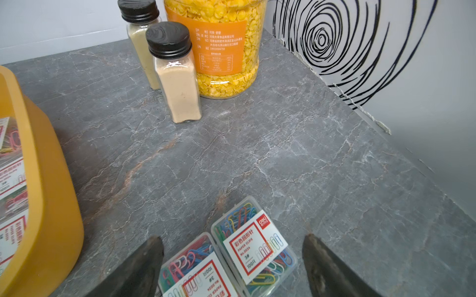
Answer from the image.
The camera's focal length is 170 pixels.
Q1. Where does the jar at (223, 24) sit laterally compared with the fingertips?
A1. Maybe 1.2 centimeters to the left.

Q2. Up or down, in the image from the gripper's camera, to point the fingers at the jar at (223, 24)?
A2. It's up.

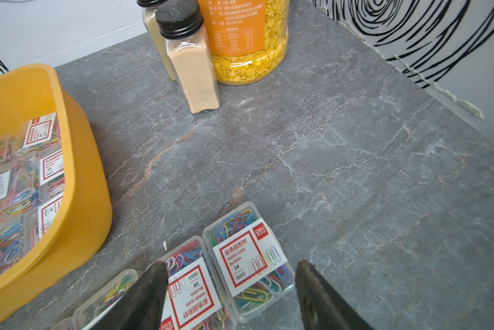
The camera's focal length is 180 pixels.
Q3. Where does the yellow box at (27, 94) sit laterally compared with the fingertips?
A3. Maybe 26.6 centimeters to the left.

Q4. Up or down, in the image from the gripper's camera, to point the fingers at the jar at (248, 54)?
A4. It's up.

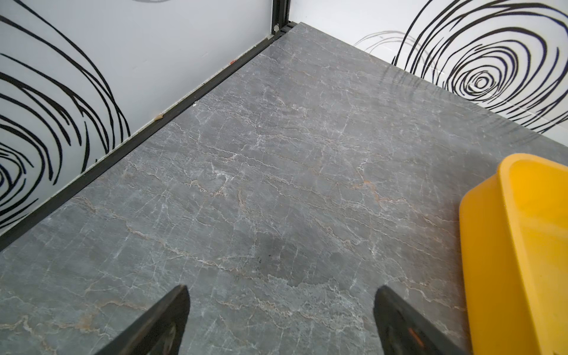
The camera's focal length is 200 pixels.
Q5. Where does the yellow storage box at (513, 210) sit laterally compared with the fingertips?
A5. Maybe 20.8 centimeters to the right.

